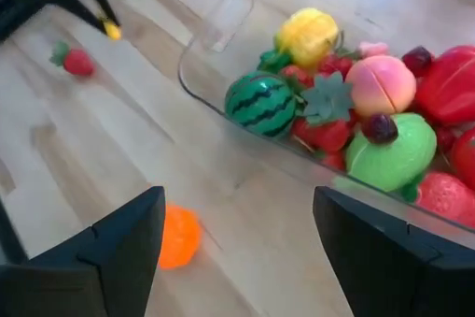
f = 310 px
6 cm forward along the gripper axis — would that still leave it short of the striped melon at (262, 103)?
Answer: yes
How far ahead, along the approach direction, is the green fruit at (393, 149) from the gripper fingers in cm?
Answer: about 10.2 cm
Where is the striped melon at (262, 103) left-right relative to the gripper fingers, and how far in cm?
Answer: 2.4 cm to the right
